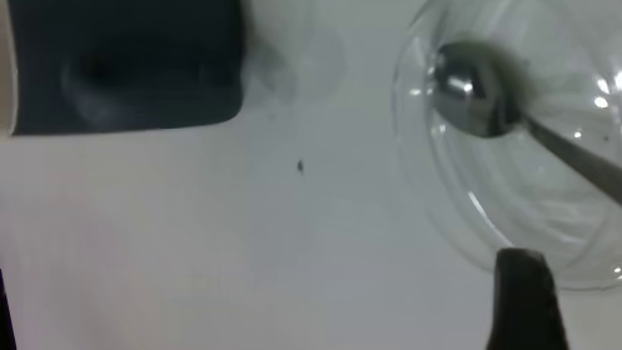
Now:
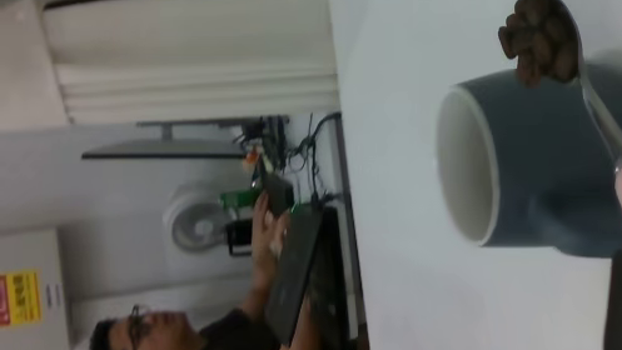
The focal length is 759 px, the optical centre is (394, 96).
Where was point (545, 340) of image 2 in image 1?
[158, 255]
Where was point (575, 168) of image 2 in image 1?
[123, 30]
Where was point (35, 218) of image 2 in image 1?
out of view
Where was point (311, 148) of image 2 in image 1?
out of view
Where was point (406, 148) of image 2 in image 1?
hidden
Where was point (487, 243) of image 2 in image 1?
[15, 131]
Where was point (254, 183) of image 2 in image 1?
out of view
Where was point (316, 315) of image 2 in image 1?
out of view
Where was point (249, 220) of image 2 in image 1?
out of view
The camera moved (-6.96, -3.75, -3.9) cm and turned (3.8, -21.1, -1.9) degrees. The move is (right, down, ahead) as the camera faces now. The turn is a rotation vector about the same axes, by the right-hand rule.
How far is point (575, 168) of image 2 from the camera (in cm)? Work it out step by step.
Match in image 1: (123, 30)
Lens distortion: small
Corrected for the turn = (123, 30) rotated by (-3.8, 21.1, 1.9) degrees = (415, 79)
Shift in x = 415 − 575 = -160 px
Pixels from centre = 415 − 394 = 21 px
Depth = (focal length × move right − pixels from centre × move ahead) ÷ shift = (759 × (-6.96) − 21 × (-3.9)) ÷ (-160) = (-5282.64 − (-81.9)) ÷ (-160) = -5200.74 ÷ (-160) = 32.5 cm
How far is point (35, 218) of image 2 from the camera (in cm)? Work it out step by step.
Match in image 1: out of view, so can't triangulate
Estimated depth ≈ 275.0 cm
